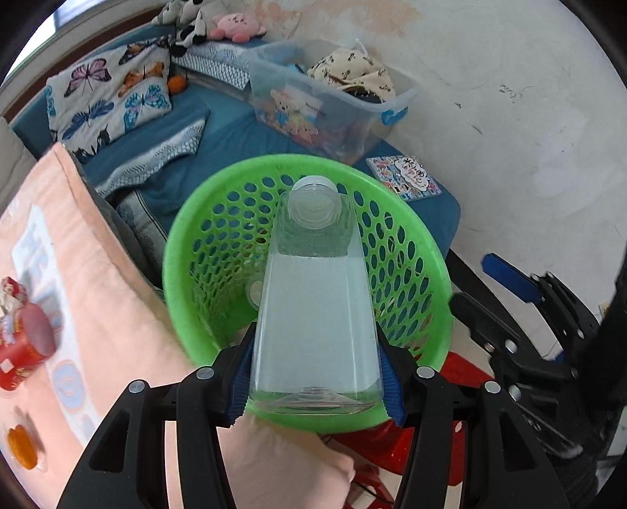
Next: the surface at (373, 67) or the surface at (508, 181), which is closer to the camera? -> surface at (373, 67)
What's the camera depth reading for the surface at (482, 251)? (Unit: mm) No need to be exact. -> 761
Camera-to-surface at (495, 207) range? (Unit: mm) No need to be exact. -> 604
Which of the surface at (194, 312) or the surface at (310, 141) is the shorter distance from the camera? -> surface at (194, 312)
